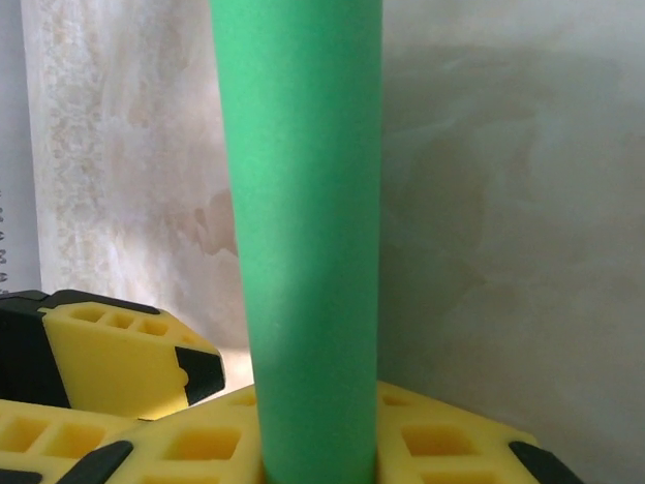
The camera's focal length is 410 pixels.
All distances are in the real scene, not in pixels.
The spot at <67, 242> and the spot at <187, 206> are 29.0 centimetres apart.
Taking depth into account, the spot at <148, 25> and the spot at <628, 112> are 22.3 centimetres apart.
The spot at <342, 346> is at a depth of 5.0 centimetres.
The spot at <608, 322> and the spot at <610, 91> sit about 3.9 centimetres from each other.
The distance from the camera to the spot at <187, 206> is 19.2 centimetres.
